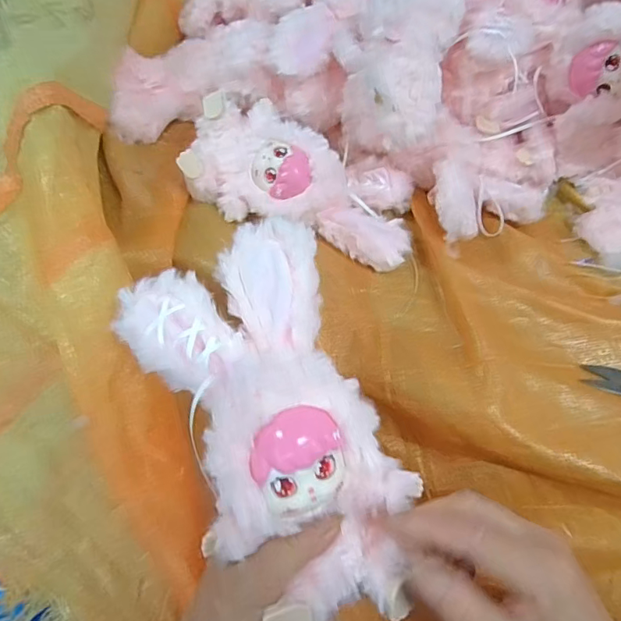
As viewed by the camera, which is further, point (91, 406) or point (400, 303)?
point (400, 303)

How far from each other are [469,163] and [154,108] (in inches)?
13.09

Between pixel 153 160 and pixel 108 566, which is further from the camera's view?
pixel 153 160

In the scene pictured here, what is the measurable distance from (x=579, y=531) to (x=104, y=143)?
0.563m

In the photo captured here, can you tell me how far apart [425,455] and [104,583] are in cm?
27.1

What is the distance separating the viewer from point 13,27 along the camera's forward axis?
417 mm

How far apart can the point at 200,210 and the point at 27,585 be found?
1.125 feet

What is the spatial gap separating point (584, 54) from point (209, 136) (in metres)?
0.347

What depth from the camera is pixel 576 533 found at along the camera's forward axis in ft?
1.332

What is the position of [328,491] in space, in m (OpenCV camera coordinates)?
(0.010, 0.094, 0.258)

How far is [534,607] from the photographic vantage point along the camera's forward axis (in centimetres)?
22.3

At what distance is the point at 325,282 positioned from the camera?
430 millimetres

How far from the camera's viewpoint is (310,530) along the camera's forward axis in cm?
26.9

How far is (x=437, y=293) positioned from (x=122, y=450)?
280 mm

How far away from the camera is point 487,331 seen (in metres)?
0.393

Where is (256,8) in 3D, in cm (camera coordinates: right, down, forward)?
(-6.1, -33.8, 55.5)

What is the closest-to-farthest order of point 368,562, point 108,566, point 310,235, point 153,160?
point 368,562 → point 310,235 → point 108,566 → point 153,160

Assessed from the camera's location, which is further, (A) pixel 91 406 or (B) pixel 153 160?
(B) pixel 153 160

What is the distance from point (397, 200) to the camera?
0.496m

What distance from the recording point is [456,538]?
0.235 m

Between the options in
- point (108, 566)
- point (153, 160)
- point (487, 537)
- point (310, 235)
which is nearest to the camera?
point (487, 537)

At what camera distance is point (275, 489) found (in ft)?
0.845

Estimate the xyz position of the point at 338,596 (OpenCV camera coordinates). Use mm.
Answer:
(15, 158, 275)
